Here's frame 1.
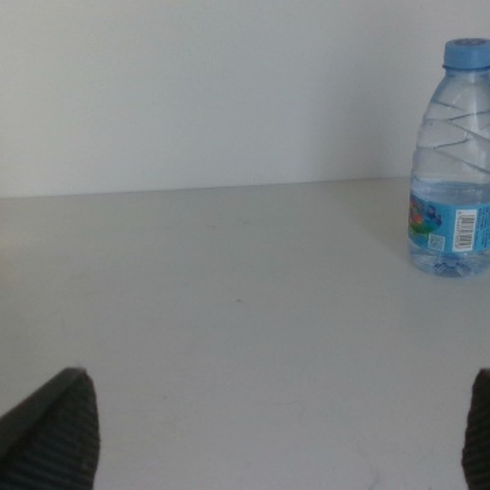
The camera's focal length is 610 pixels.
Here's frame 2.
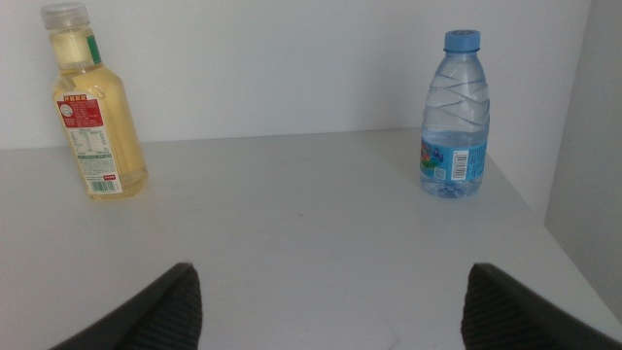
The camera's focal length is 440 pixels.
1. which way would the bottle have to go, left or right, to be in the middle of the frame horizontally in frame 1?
left
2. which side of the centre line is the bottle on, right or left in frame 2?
left
